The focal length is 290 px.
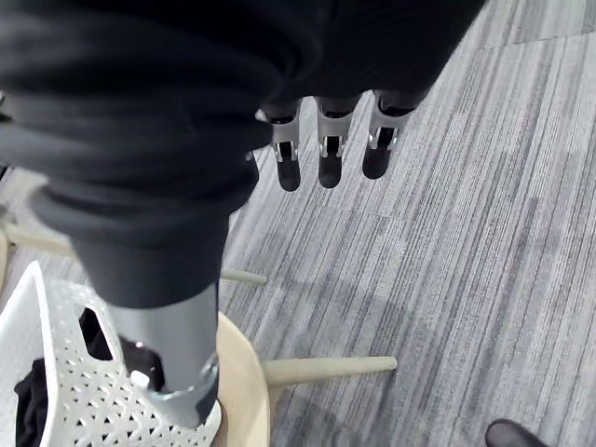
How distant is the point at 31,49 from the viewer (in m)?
0.038

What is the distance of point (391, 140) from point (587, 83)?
0.672 meters

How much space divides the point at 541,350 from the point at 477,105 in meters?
0.485

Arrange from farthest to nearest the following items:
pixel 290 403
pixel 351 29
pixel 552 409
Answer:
pixel 290 403
pixel 552 409
pixel 351 29

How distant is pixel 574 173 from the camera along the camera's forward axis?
0.497 meters

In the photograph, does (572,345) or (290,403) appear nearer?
(572,345)

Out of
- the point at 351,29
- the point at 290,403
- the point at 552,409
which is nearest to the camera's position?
the point at 351,29

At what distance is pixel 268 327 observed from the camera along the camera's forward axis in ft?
2.293

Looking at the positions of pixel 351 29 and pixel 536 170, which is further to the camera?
pixel 536 170

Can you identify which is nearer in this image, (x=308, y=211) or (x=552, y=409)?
(x=552, y=409)

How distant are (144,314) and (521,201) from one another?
647 millimetres

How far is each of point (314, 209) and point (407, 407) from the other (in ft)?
1.483

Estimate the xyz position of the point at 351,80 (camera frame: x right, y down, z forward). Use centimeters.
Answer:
(1.7, -3.9, 7.3)

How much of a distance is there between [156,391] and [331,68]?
94mm

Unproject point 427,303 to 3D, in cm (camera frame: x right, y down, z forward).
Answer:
(26.4, 12.0, 54.2)

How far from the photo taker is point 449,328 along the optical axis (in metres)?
0.512

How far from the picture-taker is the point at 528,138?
55.0cm

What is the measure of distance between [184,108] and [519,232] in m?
0.625

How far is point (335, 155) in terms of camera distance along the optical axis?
177 mm

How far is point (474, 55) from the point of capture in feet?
2.188

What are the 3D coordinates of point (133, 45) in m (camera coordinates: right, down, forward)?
(-0.020, -0.026, 0.039)

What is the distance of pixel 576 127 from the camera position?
515mm

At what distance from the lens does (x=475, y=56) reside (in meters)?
0.665
